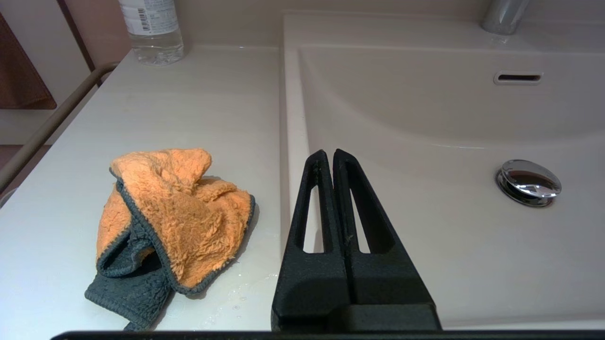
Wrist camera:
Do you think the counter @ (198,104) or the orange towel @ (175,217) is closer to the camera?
the orange towel
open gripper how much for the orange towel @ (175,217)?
8.6 centimeters
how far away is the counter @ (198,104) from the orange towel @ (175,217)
22.6 centimeters
